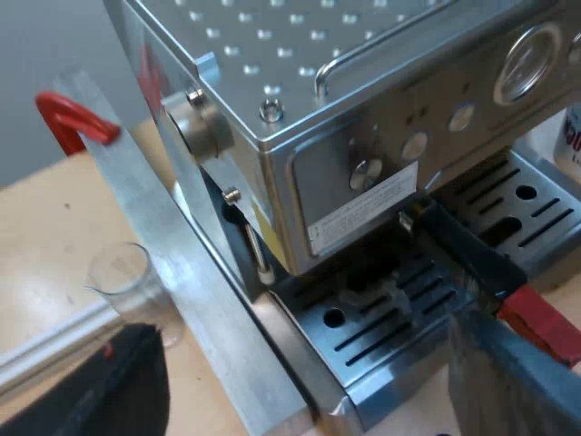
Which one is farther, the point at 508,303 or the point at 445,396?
the point at 445,396

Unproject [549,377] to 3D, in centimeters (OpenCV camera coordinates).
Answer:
(3.9, 2.3, 8.6)

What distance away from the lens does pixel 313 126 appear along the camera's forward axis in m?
0.223

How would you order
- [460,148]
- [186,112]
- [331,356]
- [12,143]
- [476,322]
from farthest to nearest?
[12,143], [331,356], [460,148], [186,112], [476,322]

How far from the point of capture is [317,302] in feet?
1.566

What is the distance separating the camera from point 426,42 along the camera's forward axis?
0.237 m

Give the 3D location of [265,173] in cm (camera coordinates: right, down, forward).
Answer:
(-1.4, -2.5, 23.1)

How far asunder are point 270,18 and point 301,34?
21mm

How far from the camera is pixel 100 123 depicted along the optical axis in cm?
63.4

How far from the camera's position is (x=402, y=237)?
0.506m

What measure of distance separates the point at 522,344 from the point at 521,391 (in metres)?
0.011

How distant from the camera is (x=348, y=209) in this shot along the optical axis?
278 millimetres

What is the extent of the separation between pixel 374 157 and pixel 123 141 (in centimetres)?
45.2

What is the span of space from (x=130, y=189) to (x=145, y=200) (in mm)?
26

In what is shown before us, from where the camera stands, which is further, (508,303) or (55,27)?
(55,27)

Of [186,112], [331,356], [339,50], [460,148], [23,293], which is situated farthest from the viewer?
[23,293]

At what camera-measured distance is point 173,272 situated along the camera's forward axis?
0.524 meters

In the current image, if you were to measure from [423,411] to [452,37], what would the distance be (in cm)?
33.0

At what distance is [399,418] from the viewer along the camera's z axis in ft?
1.530

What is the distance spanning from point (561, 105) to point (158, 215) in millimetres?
385

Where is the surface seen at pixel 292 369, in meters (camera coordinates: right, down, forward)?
(-0.004, 0.112, 0.451)

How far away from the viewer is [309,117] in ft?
0.722

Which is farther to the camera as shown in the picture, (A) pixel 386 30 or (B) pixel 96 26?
(B) pixel 96 26
